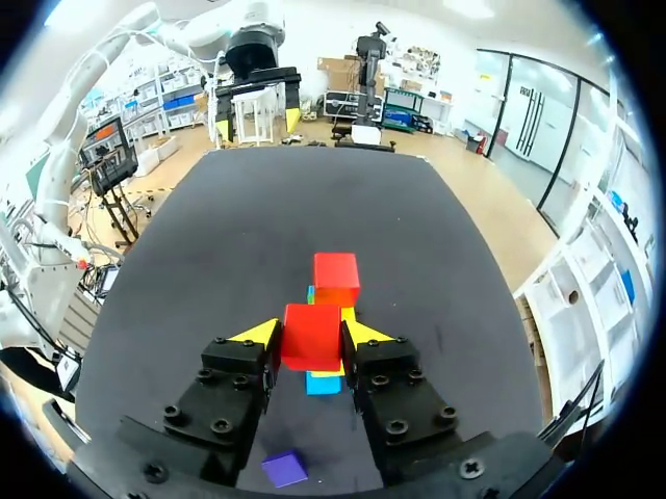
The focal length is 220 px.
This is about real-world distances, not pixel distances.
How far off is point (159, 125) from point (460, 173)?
5072mm

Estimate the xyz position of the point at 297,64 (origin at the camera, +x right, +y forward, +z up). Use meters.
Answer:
(-0.387, 2.885, 3.095)

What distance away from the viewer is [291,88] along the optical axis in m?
0.263

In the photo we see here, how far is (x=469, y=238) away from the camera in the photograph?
0.345 metres

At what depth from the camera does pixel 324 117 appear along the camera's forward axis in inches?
135.56

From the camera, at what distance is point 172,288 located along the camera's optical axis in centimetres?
25.8

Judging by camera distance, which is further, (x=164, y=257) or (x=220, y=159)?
(x=220, y=159)

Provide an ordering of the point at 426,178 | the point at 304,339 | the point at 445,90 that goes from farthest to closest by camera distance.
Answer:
the point at 445,90, the point at 426,178, the point at 304,339

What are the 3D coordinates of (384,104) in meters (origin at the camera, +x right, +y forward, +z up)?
(1.110, 3.101, 2.364)

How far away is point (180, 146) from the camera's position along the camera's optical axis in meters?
2.729

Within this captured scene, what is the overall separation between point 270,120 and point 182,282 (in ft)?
9.478

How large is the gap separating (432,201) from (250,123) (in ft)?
10.507

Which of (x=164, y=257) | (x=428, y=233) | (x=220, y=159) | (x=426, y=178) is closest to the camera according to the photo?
(x=164, y=257)

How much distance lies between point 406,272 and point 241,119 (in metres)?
2.994

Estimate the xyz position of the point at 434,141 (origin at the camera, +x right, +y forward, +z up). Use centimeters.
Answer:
(196.9, 311.4, 173.1)

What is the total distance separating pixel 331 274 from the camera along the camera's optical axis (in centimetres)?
14.4

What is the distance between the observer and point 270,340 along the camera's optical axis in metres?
0.083

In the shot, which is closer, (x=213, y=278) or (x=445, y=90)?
(x=213, y=278)

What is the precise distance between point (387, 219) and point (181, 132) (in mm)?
4607

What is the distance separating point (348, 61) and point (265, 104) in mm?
1687

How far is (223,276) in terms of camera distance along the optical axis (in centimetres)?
27.9

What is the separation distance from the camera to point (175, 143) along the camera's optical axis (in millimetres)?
2543

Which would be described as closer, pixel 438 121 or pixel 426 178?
pixel 426 178
